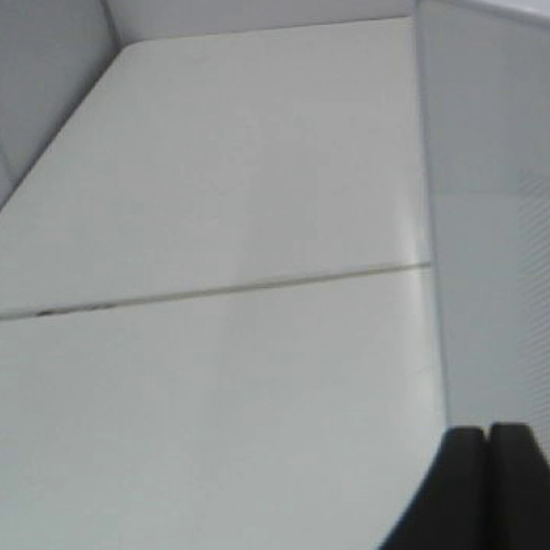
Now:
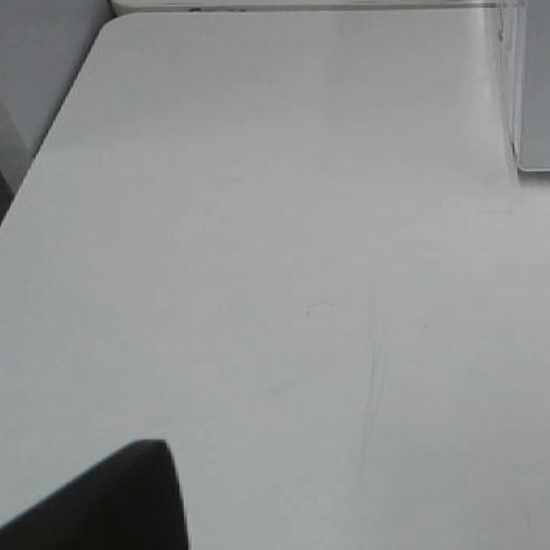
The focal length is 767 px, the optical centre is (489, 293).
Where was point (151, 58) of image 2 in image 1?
out of view
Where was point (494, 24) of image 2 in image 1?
[432, 292]
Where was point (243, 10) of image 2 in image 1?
[110, 305]
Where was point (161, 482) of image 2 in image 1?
on the gripper
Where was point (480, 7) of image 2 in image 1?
[416, 268]
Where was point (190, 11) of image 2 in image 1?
[40, 315]
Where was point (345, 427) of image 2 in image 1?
out of view
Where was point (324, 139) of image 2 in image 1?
[196, 496]
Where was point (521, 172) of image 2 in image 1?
hidden
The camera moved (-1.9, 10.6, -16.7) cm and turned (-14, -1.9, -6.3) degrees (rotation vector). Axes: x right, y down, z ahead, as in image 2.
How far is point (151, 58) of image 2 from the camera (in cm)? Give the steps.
Same point in image 1: out of view, so can't triangulate
Estimated depth ≈ 65.5 cm
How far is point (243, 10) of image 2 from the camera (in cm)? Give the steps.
Same point in image 1: (110, 305)
Lens distortion: small
Corrected for the turn = (110, 305) rotated by (14, 1.9, 6.3) degrees = (141, 74)
Shift in x = 141 − 243 = -102 px
Pixels from centre = 141 − 489 = -348 px
Depth = (focal length × move right − pixels from centre × move ahead) / shift = (767 × (-1.9) − (-348) × (-16.7)) / (-102) = (-1457.3 − 5811.6) / (-102) = -7268.9 / (-102) = 71.3 cm
